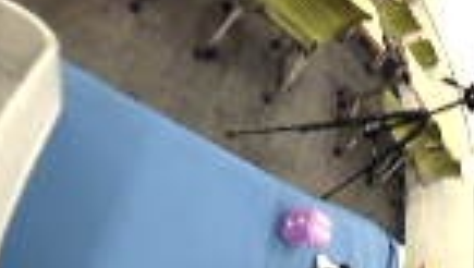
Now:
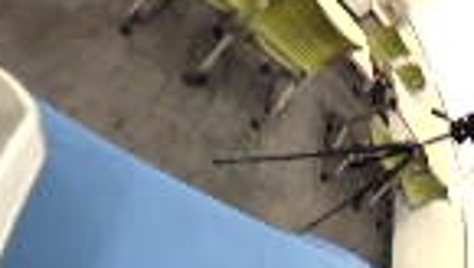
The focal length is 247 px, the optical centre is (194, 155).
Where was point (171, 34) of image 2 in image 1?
[180, 9]
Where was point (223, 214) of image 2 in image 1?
[239, 167]
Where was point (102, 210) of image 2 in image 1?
[118, 161]
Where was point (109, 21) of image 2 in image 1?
out of view
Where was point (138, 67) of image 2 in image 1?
[148, 42]
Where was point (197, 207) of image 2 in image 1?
[213, 159]
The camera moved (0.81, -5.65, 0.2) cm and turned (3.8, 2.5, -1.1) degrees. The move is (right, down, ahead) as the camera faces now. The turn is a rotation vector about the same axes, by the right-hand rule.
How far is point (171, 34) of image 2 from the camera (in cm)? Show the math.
Same point in image 1: (180, 9)
Lens distortion: too large to triangulate
Depth by eye ≈ 147.6 cm
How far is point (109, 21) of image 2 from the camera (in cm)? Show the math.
Same point in image 1: out of view, so can't triangulate
Depth by eye ≈ 128.9 cm
